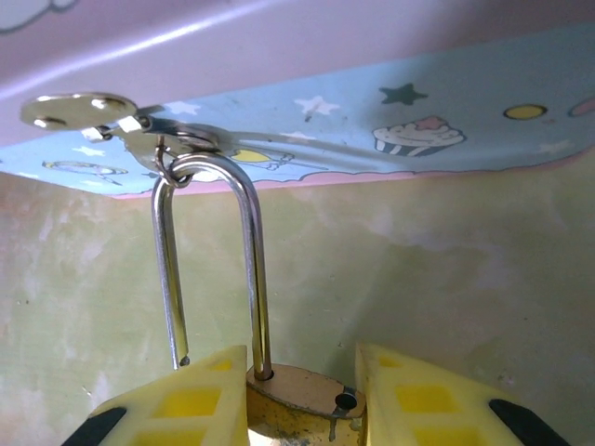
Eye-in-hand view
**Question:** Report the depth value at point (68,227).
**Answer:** 16.6 centimeters

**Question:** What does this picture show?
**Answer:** A robot gripper with yellow fingers is at an unlocked padlock whose shackle hangs from the metal clasp of a pastel box decorated with stars and a cupcake.

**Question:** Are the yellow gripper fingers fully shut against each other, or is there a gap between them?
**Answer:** There is a gap between the fingers, with the padlock body in it.

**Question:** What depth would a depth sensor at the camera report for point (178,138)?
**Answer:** 7.2 centimeters

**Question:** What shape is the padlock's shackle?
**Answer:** A U shape

